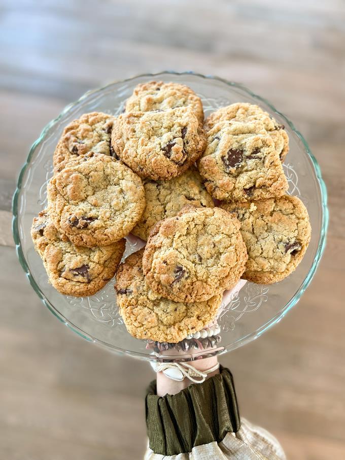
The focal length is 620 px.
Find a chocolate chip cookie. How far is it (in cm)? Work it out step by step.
Location: (157, 307)
Endpoints: (115, 286), (201, 328)
Size in pixels = sqrt((201 - 115)^2 + (328 - 286)^2) = 96 px
Physical size: about 8.8 cm
Depth = focal length * physical size / size in pixels = 620 * 8.8 / 96 = 56.8 cm
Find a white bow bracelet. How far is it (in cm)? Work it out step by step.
Location: (182, 371)
Endpoints: (152, 367), (215, 370)
Size in pixels = sqrt((215 - 152)^2 + (370 - 367)^2) = 63 px
Physical size: about 6.5 cm
Depth = focal length * physical size / size in pixels = 620 * 6.5 / 63 = 64.0 cm
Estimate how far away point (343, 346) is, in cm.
80.7
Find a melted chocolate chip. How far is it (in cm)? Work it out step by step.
Location: (80, 221)
Endpoints: (68, 222), (96, 220)
Size in pixels = sqrt((96 - 68)^2 + (222 - 220)^2) = 28 px
Physical size: about 2.5 cm
Depth = focal length * physical size / size in pixels = 620 * 2.5 / 28 = 55.4 cm
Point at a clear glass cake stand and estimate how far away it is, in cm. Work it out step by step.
Location: (104, 305)
Endpoints: (13, 219), (325, 239)
Size in pixels = sqrt((325 - 13)^2 + (239 - 219)^2) = 313 px
Physical size: about 31.6 cm
Depth = focal length * physical size / size in pixels = 620 * 31.6 / 313 = 62.6 cm
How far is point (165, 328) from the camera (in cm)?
56.2
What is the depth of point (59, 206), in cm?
56.9
